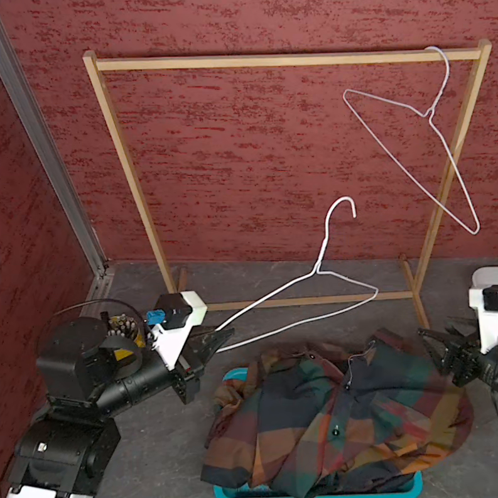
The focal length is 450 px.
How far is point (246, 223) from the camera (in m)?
1.162
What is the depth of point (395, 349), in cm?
79.2
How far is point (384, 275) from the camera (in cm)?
120.9
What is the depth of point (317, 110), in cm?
92.1
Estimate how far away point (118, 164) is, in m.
0.790
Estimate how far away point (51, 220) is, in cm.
103.8
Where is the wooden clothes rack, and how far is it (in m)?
(100, 61), 0.673 m
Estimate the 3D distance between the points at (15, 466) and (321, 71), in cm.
80.0
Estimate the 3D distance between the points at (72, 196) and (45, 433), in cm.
78.8
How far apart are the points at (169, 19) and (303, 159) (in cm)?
36.5
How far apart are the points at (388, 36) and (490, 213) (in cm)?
51.6
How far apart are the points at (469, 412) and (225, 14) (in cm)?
82.0
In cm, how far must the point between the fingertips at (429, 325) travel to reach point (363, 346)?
14.0
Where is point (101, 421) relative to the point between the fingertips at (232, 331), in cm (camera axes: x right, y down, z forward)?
-11.9, 8.8, -13.3
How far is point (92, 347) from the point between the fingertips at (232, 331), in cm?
20.0
